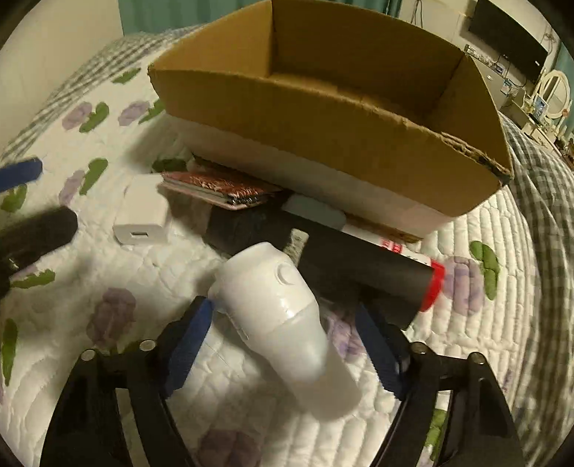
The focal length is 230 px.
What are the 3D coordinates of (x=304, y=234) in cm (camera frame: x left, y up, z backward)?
(-1.0, 0.0, -12.6)

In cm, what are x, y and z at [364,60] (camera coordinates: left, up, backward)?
(-8.9, 19.6, -19.2)

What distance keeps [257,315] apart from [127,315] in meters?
0.091

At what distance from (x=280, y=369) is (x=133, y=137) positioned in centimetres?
25.0

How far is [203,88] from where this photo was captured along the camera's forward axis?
9.8 cm

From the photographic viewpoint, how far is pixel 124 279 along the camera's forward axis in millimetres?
123

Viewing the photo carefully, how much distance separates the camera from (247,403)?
0.101 m

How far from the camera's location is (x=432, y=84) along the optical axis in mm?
176

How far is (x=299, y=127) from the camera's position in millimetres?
102

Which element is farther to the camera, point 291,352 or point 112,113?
point 112,113

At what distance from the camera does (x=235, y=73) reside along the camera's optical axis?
0.085 meters

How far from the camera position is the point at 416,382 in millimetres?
52

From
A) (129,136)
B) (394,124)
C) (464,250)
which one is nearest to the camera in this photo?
(394,124)

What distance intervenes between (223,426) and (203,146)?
0.607 ft

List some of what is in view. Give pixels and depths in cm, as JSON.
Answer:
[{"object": "cardboard box", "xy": [321, 139], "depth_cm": 10.3}, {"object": "red notebook", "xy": [218, 189], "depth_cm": 12.3}, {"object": "white bottle", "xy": [284, 320], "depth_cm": 9.1}]

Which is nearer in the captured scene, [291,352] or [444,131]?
[291,352]

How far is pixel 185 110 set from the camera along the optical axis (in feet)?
0.392

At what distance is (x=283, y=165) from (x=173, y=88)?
3.39 inches
